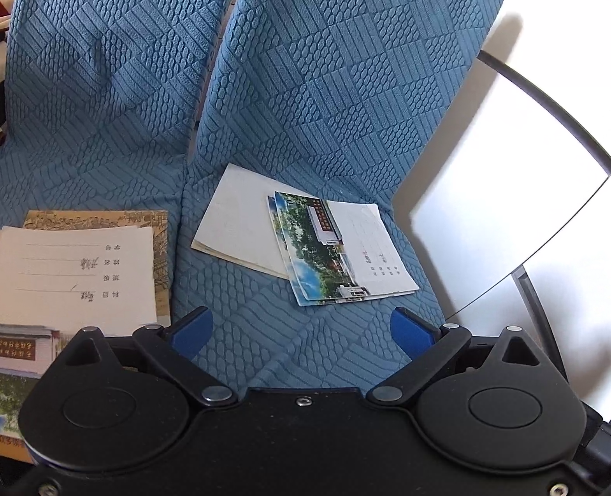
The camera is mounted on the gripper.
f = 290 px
the point at (56, 253) distance from viewpoint: 189 mm.
farther one between the white sheet @ (234, 228) and the tan booklet @ (110, 219): The white sheet.
depth to the cream exercise book @ (75, 274): 189 mm.
distance from the white sheet @ (234, 228) to the point at (172, 274): 100 mm.
